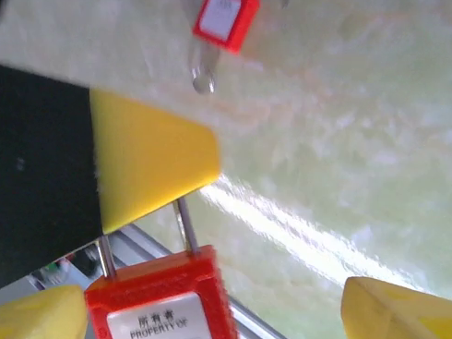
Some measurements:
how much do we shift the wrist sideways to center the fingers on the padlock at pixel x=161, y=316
Left: 0.6 inches
